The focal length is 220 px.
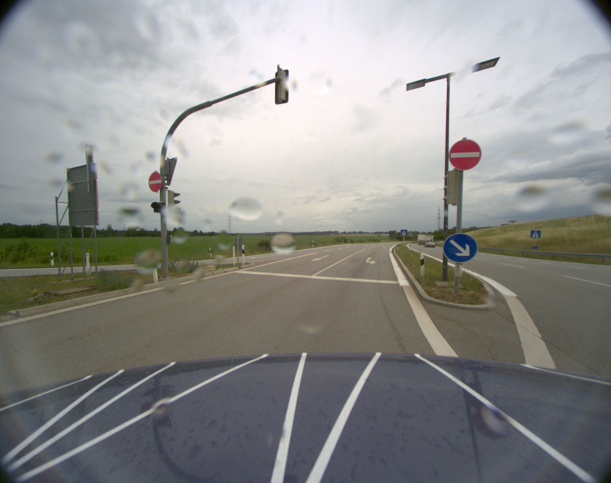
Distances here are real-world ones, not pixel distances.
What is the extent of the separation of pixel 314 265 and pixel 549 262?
20.4 meters

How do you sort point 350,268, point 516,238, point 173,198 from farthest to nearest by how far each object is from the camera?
point 516,238, point 350,268, point 173,198

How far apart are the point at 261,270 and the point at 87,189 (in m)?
7.47

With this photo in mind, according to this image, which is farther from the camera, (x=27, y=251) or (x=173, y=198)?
(x=27, y=251)

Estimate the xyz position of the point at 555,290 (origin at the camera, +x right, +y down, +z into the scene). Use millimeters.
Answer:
(8285, 1629, 7248)

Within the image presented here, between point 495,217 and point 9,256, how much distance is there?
3168 cm

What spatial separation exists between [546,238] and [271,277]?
42.0m

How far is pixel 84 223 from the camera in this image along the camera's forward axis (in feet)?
27.6

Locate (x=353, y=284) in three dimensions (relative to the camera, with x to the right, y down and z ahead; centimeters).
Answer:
(178, 160, 817)

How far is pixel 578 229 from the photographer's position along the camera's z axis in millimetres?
32009

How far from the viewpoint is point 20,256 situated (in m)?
18.3

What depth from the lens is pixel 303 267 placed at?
1250 cm

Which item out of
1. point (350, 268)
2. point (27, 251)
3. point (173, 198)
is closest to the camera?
point (173, 198)

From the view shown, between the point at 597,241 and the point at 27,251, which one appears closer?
the point at 27,251

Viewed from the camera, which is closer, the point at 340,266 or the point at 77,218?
the point at 77,218

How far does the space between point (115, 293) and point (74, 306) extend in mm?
1043

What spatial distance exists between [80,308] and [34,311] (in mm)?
965

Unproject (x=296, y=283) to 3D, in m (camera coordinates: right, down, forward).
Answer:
(-0.32, 1.59, 8.21)

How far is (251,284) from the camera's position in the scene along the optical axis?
26.5 ft

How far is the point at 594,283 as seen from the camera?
8737 millimetres

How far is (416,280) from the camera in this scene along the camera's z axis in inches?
324

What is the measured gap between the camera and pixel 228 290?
7.22 m

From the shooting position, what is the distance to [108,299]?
5.89 m
